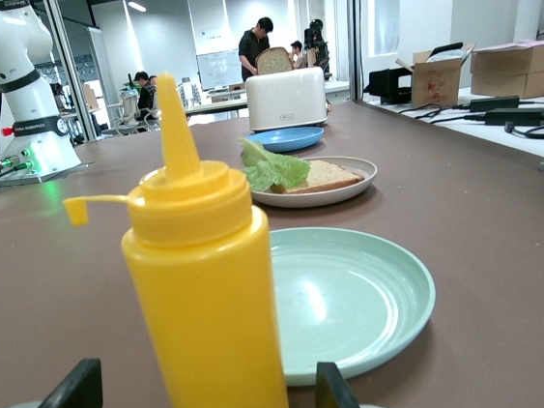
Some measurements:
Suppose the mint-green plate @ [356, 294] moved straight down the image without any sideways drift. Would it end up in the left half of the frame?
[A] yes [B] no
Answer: [B]
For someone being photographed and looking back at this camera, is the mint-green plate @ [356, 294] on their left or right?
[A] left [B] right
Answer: [A]
